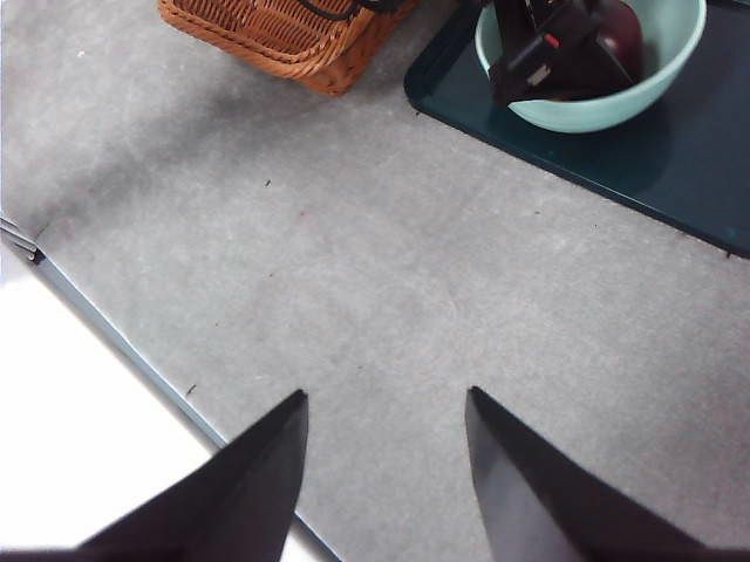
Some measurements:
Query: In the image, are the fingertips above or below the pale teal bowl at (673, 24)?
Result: In the image, the fingertips are below the pale teal bowl at (673, 24).
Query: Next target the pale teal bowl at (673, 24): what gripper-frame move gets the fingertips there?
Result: You'd move 16.3 cm right, 9.9 cm up and 22.8 cm forward.
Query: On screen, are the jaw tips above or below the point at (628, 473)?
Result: In the photo, the jaw tips are above the point at (628, 473).
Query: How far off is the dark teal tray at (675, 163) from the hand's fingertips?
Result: 26.6 cm from the fingertips.
